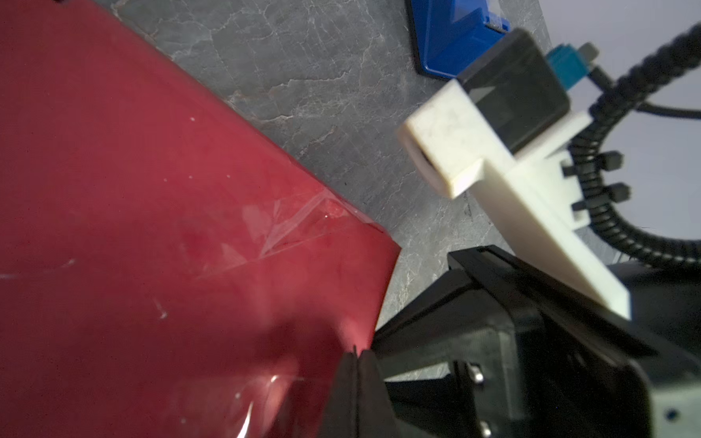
additional distance point column 396, row 272 beyond point column 115, row 166: 15 cm
point column 57, row 170 depth estimate: 7 cm
range to point column 149, row 295: 8 cm
